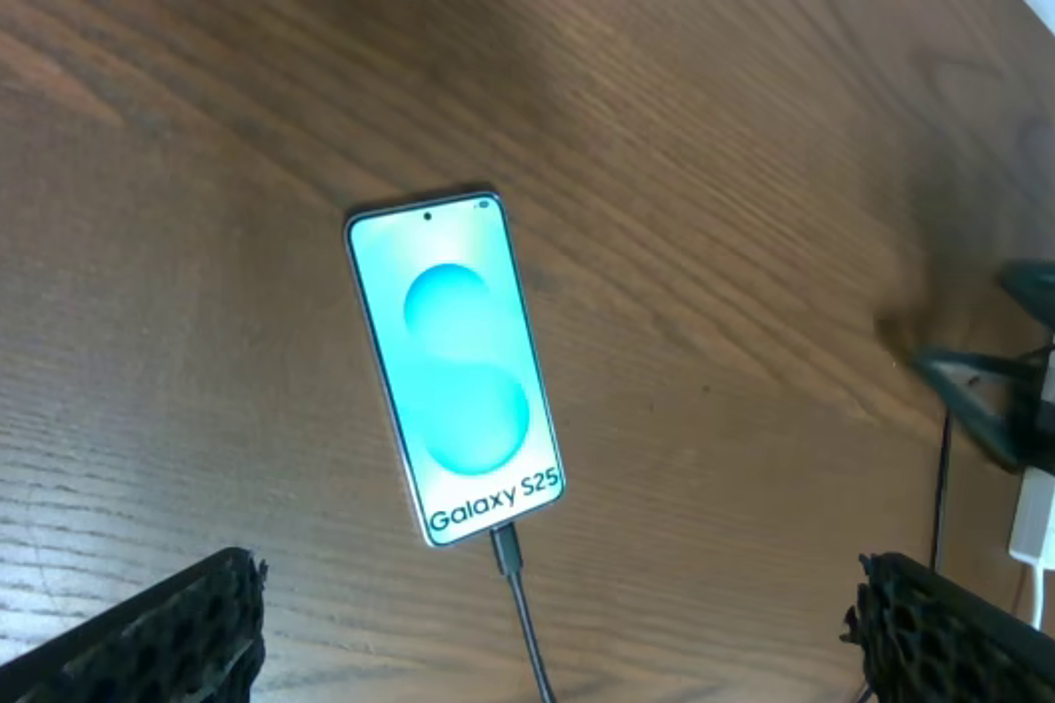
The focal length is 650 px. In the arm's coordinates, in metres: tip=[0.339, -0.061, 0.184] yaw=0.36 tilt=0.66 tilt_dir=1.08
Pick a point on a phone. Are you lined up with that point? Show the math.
Phone: at (430, 252)
Spot straight below the gripper: (312, 425)
Offset right in the picture ≈ 0.046 m
Offset up in the picture ≈ 0.071 m
Picture right, in the arm's axes = (cos(yaw), sin(yaw)) = (cos(0.36), sin(0.36)) = (0.936, 0.352)
Picture up, in the arm's axes = (-sin(yaw), cos(yaw)) = (-0.352, 0.936)
Move = offset right * picture right + offset up * picture up = 0.046 * (0.936, 0.352) + 0.071 * (-0.352, 0.936) = (0.018, 0.083) m
New position = tip + move = (0.339, -0.061) + (0.018, 0.083) = (0.357, 0.022) m
Length of the move = sqrt(0.018^2 + 0.083^2) = 0.085 m
Lined up (within 0.02 m)? 0.085 >= 0.02, so no
